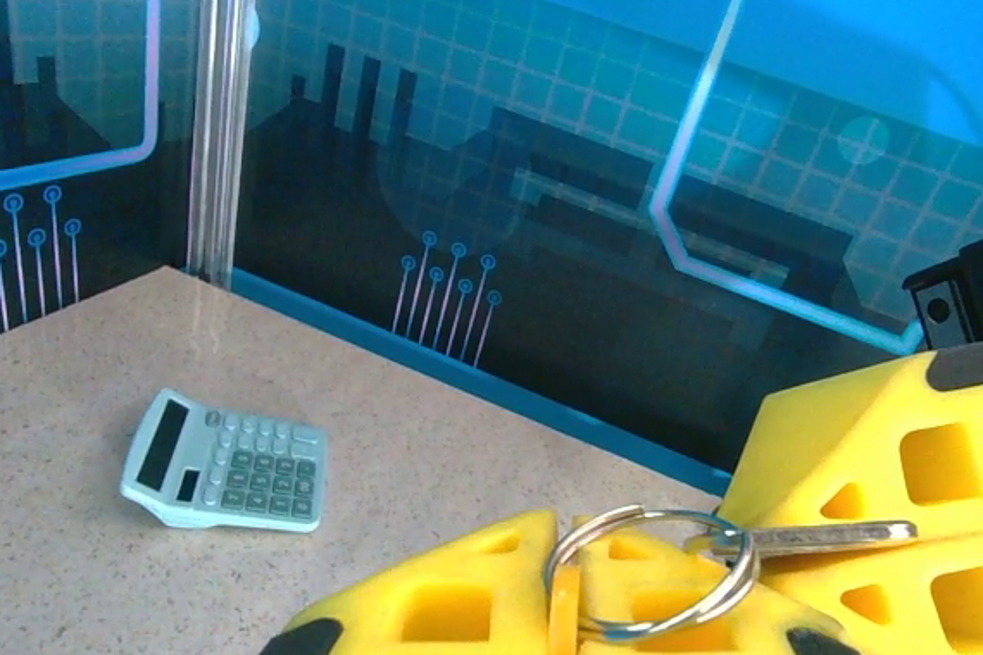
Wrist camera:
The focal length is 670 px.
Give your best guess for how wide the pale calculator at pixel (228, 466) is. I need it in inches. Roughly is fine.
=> 6 inches.
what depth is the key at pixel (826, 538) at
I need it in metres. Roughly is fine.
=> 0.09 metres.
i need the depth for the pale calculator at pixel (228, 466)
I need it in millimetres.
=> 530 millimetres.
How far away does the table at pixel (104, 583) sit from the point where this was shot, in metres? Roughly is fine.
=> 0.44 metres.
